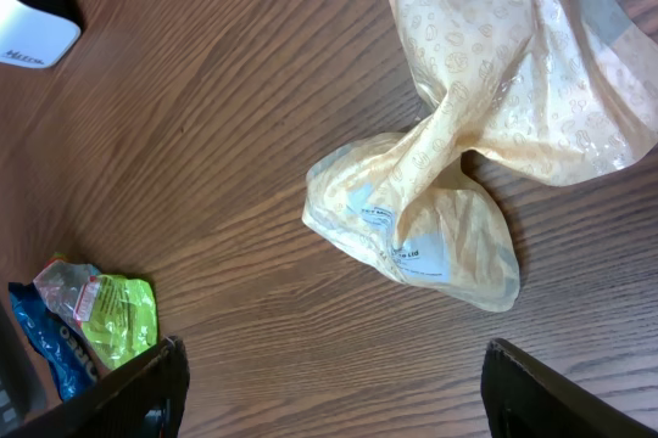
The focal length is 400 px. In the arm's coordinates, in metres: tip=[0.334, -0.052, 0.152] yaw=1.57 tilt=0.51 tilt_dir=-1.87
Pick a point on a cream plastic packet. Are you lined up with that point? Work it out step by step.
Cream plastic packet: at (553, 91)
Spot straight below the gripper: (443, 234)
Error right in the picture: about 0.037 m
Error up in the picture: about 0.065 m
Picture right, in the arm's axes = (cos(yaw), sin(yaw)) = (cos(1.57), sin(1.57)) = (0.001, 1.000)
Picture up, in the arm's axes = (-sin(yaw), cos(yaw)) = (-1.000, 0.001)
Move = error right * picture right + error up * picture up = 0.037 * (0.001, 1.000) + 0.065 * (-1.000, 0.001) = (-0.065, 0.037) m
Target = tip + move = (0.334, -0.052) + (-0.065, 0.037) = (0.269, -0.015) m
Distance to move = sqrt((-0.065)^2 + 0.037^2) = 0.075 m
Lined up (within 0.02 m)? 0.075 >= 0.02, so no
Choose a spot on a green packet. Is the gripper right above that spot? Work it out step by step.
Green packet: at (115, 315)
Spot straight below the gripper: (443, 234)
Error right in the picture: about -0.341 m
Error up in the picture: about -0.159 m
Picture right, in the arm's axes = (cos(yaw), sin(yaw)) = (cos(1.57), sin(1.57)) = (0.001, 1.000)
Picture up, in the arm's axes = (-sin(yaw), cos(yaw)) = (-1.000, 0.001)
Move = error right * picture right + error up * picture up = -0.341 * (0.001, 1.000) + (-0.159) * (-1.000, 0.001) = (0.159, -0.341) m
Target = tip + move = (0.334, -0.052) + (0.159, -0.341) = (0.493, -0.393) m
Distance to move = sqrt(0.159^2 + (-0.341)^2) = 0.376 m
Lined up (within 0.02 m)? 0.376 >= 0.02, so no
